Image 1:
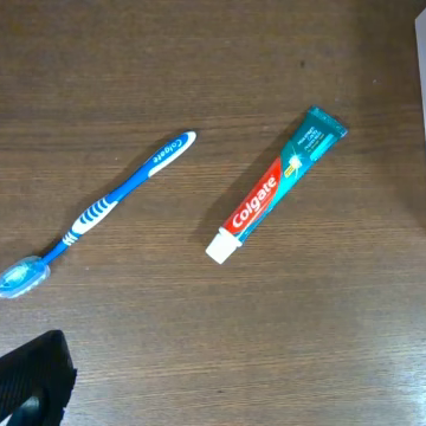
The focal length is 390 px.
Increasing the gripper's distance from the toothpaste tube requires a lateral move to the left.
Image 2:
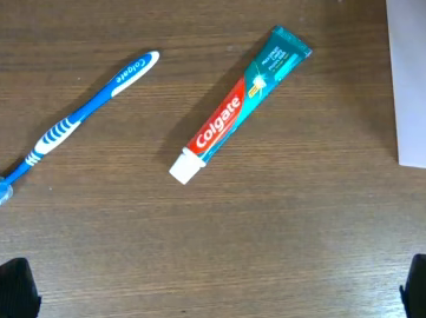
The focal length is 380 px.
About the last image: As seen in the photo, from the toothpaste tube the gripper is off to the left.
